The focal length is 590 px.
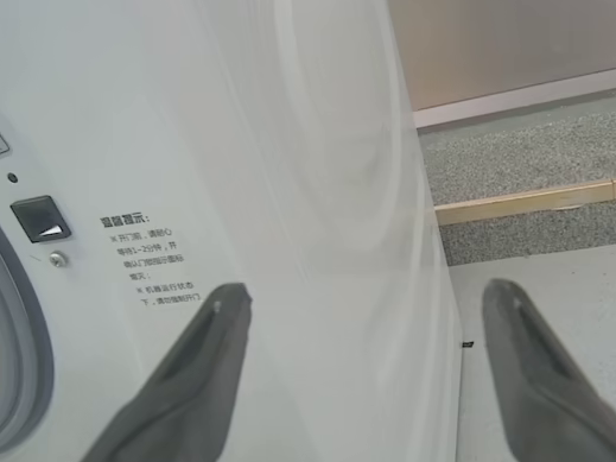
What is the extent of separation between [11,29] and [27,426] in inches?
10.59

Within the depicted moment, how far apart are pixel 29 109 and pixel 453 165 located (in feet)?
2.855

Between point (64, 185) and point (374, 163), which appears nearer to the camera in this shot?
point (64, 185)

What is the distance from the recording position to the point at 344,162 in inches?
15.70

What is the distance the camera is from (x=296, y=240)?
308 mm

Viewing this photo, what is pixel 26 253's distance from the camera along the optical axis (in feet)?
1.006

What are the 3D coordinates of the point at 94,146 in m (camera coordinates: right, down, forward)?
(-0.083, -0.033, 0.238)

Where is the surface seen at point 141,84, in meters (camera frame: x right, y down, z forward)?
(-0.061, -0.054, 0.220)

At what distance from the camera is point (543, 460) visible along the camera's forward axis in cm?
7.8

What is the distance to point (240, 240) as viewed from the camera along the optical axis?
257 millimetres

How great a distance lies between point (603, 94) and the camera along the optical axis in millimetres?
1016

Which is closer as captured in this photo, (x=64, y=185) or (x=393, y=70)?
(x=64, y=185)

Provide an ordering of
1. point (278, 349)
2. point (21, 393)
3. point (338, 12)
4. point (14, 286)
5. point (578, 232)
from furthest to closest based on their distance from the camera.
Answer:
point (578, 232) > point (338, 12) > point (21, 393) > point (14, 286) > point (278, 349)

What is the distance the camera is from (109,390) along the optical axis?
0.344m

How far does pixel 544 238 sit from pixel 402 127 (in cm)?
44.9

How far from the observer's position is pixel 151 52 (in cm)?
21.7

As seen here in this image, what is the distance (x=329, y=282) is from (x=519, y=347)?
10.22 inches

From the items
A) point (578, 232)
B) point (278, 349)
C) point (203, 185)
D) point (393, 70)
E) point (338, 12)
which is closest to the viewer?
point (203, 185)

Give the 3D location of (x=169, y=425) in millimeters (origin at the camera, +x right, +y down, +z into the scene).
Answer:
(-18, 25, 79)

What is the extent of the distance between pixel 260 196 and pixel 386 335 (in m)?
0.213

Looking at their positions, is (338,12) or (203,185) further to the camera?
(338,12)

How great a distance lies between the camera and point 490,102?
1079 mm

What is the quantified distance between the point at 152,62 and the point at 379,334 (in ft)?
0.906
